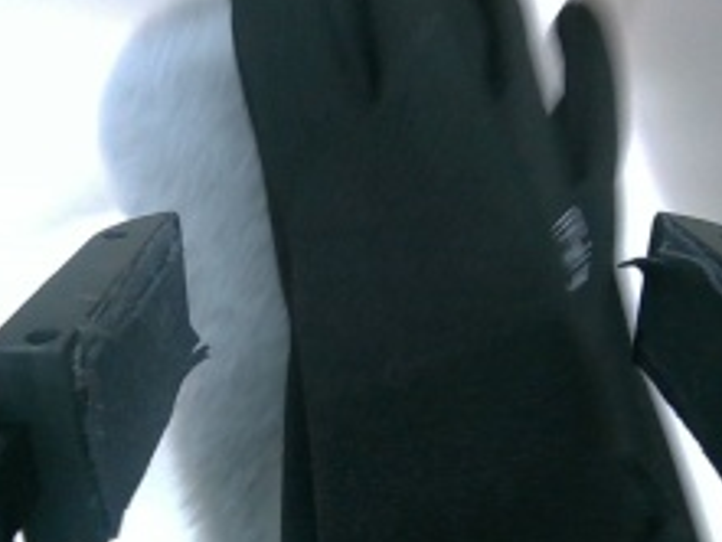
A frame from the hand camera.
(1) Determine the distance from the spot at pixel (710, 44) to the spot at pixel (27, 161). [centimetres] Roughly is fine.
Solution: 23 cm
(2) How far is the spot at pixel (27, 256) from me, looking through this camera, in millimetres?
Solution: 208 mm
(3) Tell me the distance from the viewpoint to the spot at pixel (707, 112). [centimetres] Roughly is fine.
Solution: 25 cm
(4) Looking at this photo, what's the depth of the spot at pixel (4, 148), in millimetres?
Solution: 215 mm
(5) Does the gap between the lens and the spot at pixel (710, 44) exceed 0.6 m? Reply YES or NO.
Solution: NO
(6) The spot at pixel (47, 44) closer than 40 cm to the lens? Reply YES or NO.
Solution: YES
